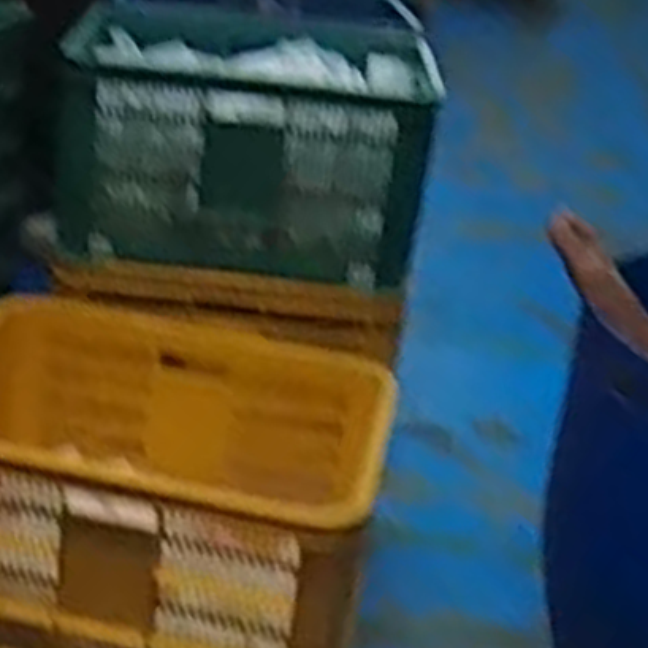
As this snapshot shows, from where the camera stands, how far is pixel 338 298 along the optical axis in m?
1.637

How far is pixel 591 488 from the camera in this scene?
1.307 metres

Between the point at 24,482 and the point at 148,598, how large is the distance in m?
0.178

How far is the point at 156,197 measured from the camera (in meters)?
1.569

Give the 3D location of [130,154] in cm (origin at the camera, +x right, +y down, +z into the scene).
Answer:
(-24.8, -21.7, 153.4)

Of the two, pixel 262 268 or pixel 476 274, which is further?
pixel 476 274

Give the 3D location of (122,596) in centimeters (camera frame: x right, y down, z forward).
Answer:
(-21.1, 28.5, 127.5)

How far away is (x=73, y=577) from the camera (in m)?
1.259

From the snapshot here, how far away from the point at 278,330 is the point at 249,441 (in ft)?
0.512

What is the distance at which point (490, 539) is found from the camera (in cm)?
170.6

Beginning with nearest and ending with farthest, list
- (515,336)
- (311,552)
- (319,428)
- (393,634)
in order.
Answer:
(311,552), (393,634), (319,428), (515,336)

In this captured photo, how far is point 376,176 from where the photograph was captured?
5.101 feet

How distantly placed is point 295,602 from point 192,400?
16.13 inches

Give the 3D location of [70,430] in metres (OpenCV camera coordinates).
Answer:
(-0.319, 0.133, 1.520)

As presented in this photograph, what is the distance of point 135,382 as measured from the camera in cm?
154.7

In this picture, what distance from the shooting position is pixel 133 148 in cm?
153.0

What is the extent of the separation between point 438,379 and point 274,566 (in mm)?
784

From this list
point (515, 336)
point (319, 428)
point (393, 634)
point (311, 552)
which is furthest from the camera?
point (515, 336)

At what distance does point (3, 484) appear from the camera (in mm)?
1244

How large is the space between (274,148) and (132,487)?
0.525m

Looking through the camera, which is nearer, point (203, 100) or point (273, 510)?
point (273, 510)

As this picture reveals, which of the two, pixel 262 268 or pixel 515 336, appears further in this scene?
pixel 515 336

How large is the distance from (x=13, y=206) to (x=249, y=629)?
77.5 centimetres
